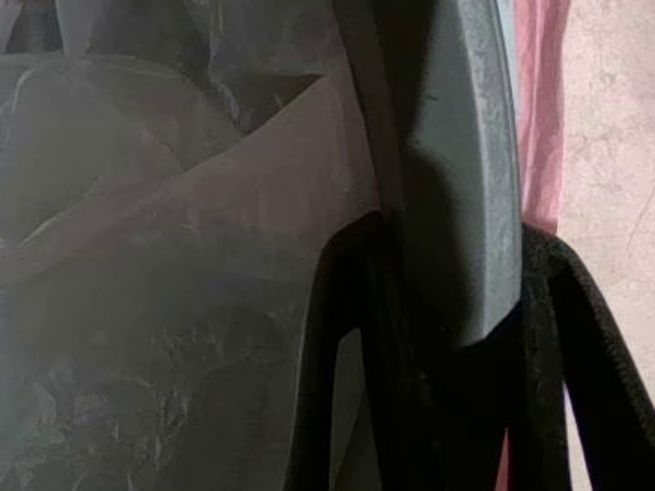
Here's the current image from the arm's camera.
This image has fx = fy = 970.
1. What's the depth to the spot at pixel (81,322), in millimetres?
Approximately 150 millimetres.
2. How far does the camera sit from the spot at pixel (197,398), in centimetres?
Its depth is about 14.1 centimetres.
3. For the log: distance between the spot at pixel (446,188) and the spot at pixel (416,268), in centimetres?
It comes to 0.9 centimetres.
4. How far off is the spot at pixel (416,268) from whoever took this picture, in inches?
Roughly 3.7 inches.
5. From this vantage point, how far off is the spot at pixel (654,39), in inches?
The depth is 15.3 inches.
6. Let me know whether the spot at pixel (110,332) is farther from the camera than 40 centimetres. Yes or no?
no
